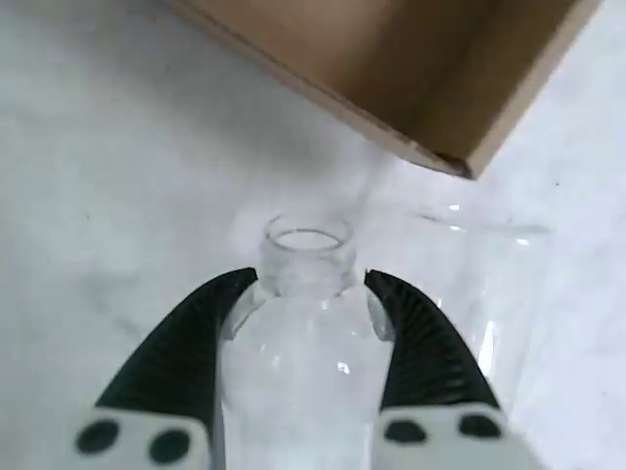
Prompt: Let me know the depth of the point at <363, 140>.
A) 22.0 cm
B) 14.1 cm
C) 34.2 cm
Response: B

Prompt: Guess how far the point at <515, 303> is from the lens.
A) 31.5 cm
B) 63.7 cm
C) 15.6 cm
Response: C

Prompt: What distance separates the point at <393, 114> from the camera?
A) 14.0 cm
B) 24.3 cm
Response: A

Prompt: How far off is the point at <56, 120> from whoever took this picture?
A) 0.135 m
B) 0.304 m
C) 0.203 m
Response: A

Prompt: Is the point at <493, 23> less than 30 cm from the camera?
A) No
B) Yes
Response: B

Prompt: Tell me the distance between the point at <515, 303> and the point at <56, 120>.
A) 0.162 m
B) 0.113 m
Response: A

